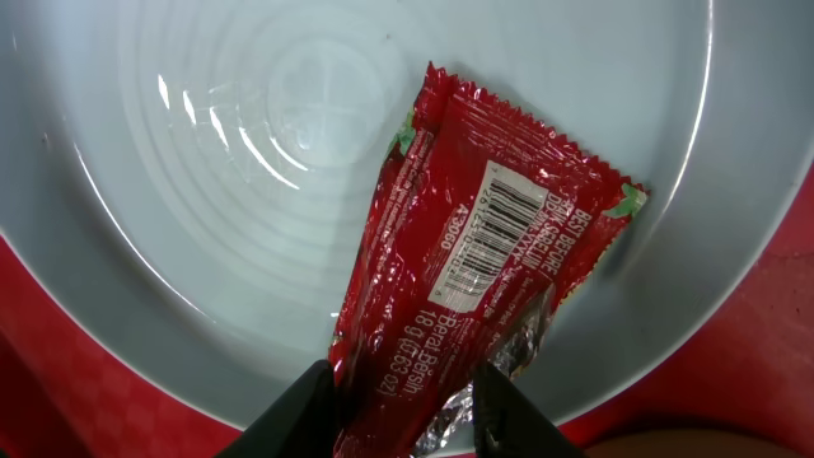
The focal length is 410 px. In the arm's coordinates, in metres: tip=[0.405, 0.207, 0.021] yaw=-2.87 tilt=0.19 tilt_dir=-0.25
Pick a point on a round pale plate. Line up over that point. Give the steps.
Round pale plate: pixel (201, 115)
Going straight down, the gripper lands at: (402, 379)
Offset right in the picture ≈ -0.058 m
Offset up in the picture ≈ 0.057 m
Picture right, in the arm's axes = (cos(yaw), sin(yaw)) = (cos(-2.87), sin(-2.87)) = (-0.963, -0.268)
Picture up, in the arm's axes = (-sin(yaw), cos(yaw)) = (0.268, -0.963)
Move = offset right · picture right + offset up · picture up = -0.058 · (-0.963, -0.268) + 0.057 · (0.268, -0.963) = (0.071, -0.039) m
New position = tip + move = (0.405, 0.207) + (0.071, -0.039) = (0.476, 0.168) m
Length of the move = √(0.071² + (-0.039)²) = 0.081 m
Lined up before the move (within 0.02 m)? 0.081 ≥ 0.02, so no
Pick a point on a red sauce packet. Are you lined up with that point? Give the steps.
Red sauce packet: pixel (501, 209)
Going straight down, the gripper lands at: (402, 379)
Offset right in the picture ≈ 0.020 m
Offset up in the picture ≈ 0.040 m
Picture right, in the arm's axes = (cos(yaw), sin(yaw)) = (cos(-2.87), sin(-2.87)) = (-0.963, -0.268)
Picture up, in the arm's axes = (-sin(yaw), cos(yaw)) = (0.268, -0.963)
Move = offset right · picture right + offset up · picture up = 0.020 · (-0.963, -0.268) + 0.040 · (0.268, -0.963) = (-0.009, -0.044) m
New position = tip + move = (0.405, 0.207) + (-0.009, -0.044) = (0.396, 0.163) m
Length of the move = √((-0.009)² + (-0.044)²) = 0.045 m
Lined up (within 0.02 m)? 0.045 ≥ 0.02, so no
